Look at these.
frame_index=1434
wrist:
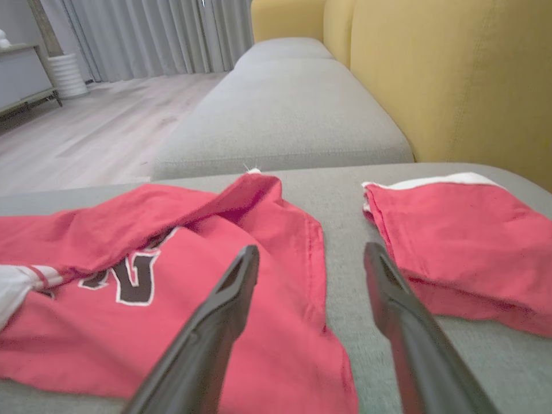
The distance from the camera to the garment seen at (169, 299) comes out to 0.20 m.
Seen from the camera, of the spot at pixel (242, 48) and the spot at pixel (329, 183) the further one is the spot at pixel (242, 48).
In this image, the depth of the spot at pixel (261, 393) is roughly 0.15 m.
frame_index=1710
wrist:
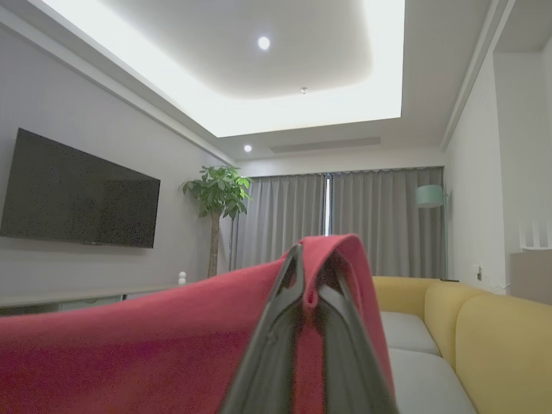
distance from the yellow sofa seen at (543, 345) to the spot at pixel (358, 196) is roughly 3.27 m
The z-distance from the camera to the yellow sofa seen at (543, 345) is 0.54 m.
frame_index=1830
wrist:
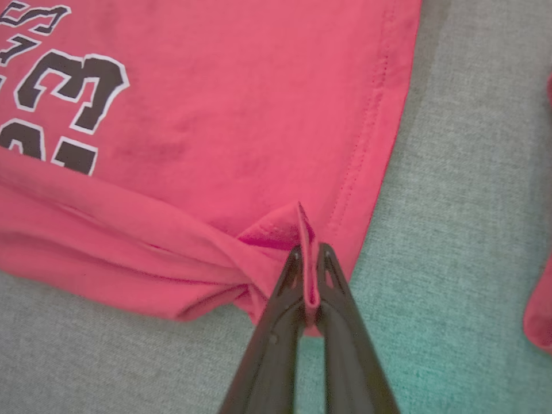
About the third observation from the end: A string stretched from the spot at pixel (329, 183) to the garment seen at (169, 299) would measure 0.24 m.
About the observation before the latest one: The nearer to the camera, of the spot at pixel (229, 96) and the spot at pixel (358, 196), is the spot at pixel (229, 96).
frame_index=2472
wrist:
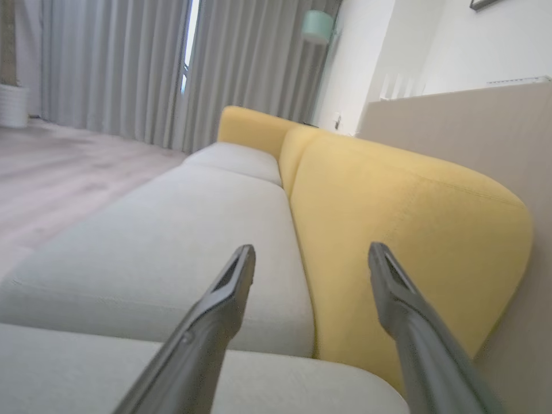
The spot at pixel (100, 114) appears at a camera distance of 3.41 m.
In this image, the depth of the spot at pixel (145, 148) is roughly 3.27 m.
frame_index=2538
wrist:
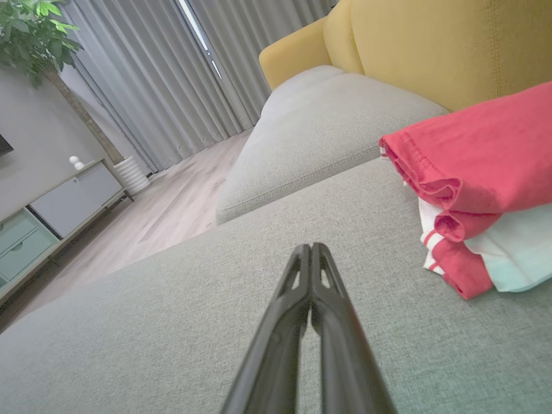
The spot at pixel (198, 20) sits 3.24 m from the camera.
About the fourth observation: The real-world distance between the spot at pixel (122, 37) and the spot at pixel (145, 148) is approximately 1.15 m.
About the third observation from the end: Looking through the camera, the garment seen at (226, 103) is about 0.15 m away.
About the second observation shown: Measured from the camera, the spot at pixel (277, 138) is 3.73 m away.
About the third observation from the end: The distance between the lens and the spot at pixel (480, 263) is 0.11 m.
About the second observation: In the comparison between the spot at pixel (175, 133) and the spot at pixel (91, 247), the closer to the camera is the spot at pixel (91, 247).
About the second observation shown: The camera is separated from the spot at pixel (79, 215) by 2.34 m.
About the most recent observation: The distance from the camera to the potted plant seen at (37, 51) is 2.73 m.
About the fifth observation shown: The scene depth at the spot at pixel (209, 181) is 2.32 m.
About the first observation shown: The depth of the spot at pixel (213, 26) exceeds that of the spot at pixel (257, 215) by 2.94 m.
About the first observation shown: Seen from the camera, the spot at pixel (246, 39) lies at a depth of 3.26 m.
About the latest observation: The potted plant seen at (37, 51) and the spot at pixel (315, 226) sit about 3.54 m from each other.
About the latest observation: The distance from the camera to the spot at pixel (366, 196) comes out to 0.30 m.
